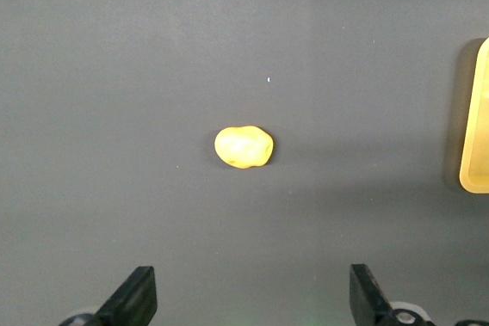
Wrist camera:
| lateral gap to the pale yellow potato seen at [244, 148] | left 4cm |
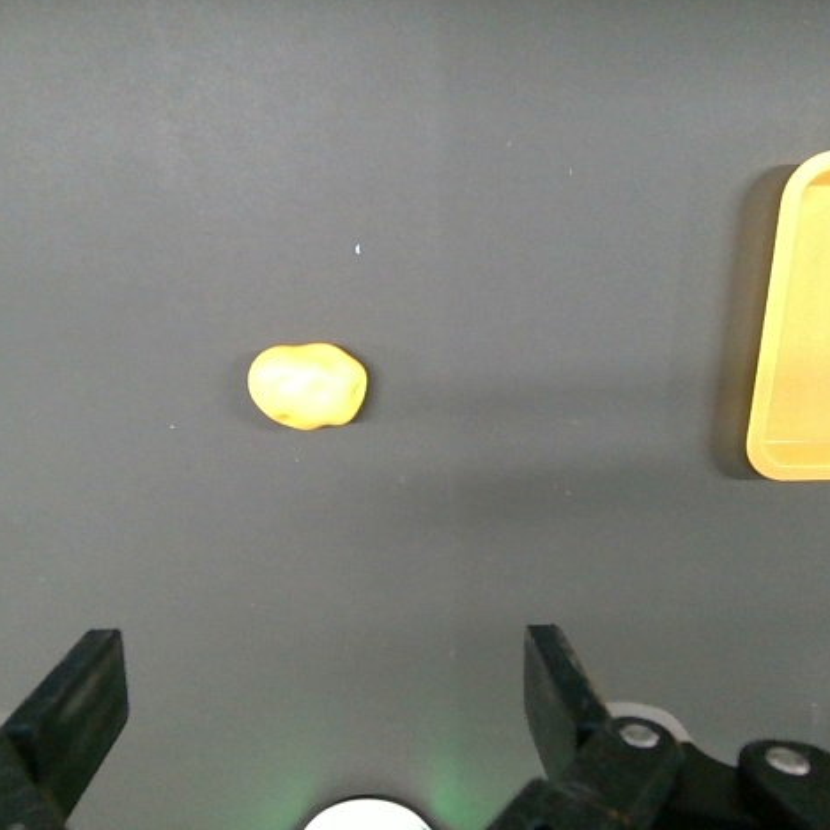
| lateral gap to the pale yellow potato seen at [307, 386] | left 4cm |
